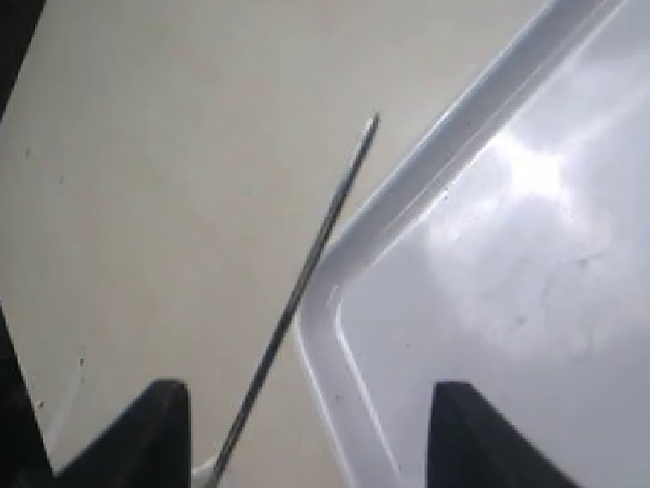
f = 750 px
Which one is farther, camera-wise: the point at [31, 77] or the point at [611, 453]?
point at [31, 77]
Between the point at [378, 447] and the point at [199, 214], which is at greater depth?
point at [199, 214]
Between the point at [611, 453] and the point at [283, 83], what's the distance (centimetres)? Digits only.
25.1
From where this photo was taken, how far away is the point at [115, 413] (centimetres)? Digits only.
46.2
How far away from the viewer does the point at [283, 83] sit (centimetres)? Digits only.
39.5
